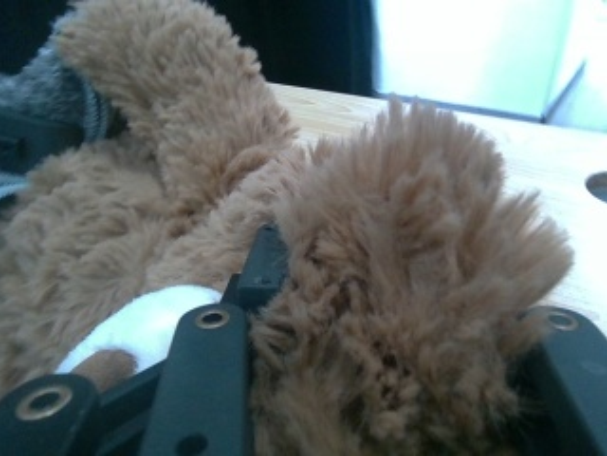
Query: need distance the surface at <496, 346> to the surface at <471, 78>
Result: Straight-line distance, the surface at <496, 346> to the surface at <471, 78>: 1.741 m.
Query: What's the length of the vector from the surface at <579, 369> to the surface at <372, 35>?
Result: In the real scene, the surface at <579, 369> and the surface at <372, 35> are separated by 1.704 m, point to point.
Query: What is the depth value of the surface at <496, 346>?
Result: Relative to the camera, the surface at <496, 346> sits at a depth of 0.064 m.
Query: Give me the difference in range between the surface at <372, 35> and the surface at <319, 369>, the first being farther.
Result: Seen from the camera, the surface at <372, 35> lies further off than the surface at <319, 369> by about 1.497 m.
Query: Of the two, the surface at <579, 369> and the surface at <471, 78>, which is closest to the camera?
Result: Of the surface at <579, 369> and the surface at <471, 78>, the camera is closer to the surface at <579, 369>.
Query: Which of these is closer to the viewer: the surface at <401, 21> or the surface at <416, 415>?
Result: Of the surface at <401, 21> and the surface at <416, 415>, the one in front from the camera's view is the surface at <416, 415>.
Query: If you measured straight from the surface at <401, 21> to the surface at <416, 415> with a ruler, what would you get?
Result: Going straight from the surface at <401, 21> to the surface at <416, 415> covers 1.747 m.
